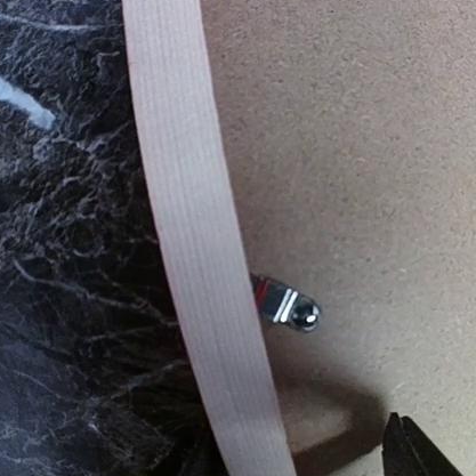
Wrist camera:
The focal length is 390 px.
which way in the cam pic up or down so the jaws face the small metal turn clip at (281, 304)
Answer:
Up.
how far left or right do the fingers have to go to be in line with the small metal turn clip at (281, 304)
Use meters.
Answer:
Left by 0.005 metres.
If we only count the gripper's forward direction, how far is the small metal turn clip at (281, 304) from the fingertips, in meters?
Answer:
Approx. 0.010 metres.
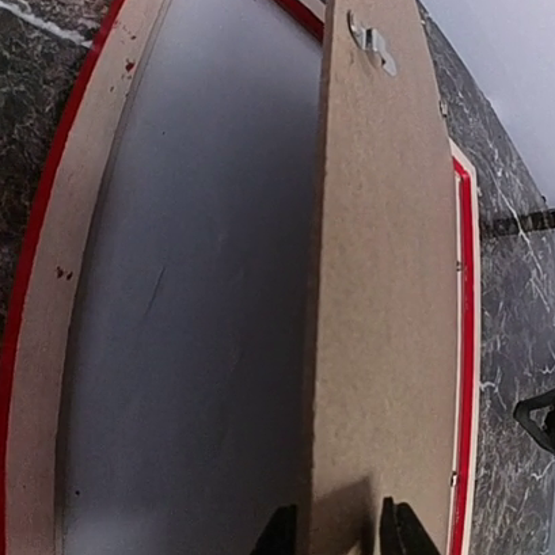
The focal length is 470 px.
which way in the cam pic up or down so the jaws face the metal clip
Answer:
Up.
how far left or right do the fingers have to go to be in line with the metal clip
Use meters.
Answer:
Right by 0.007 metres.
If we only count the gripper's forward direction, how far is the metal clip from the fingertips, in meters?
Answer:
Approx. 0.073 metres.
